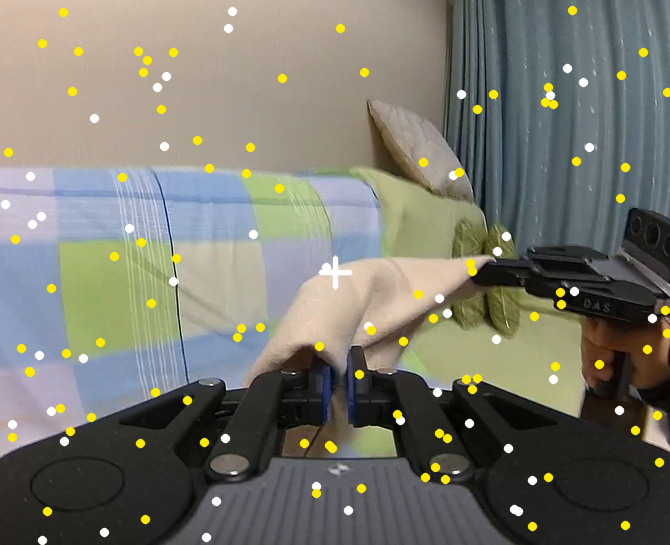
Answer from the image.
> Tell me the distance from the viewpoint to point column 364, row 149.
126.0 cm
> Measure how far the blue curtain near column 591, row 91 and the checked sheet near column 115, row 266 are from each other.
177.3 cm
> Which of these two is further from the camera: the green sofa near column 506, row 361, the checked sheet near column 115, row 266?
the green sofa
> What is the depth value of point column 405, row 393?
8.8 cm
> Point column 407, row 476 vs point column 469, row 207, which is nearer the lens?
point column 407, row 476
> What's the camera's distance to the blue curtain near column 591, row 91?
118.4 cm
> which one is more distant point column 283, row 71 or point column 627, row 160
point column 627, row 160
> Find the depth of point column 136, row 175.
48.3 cm
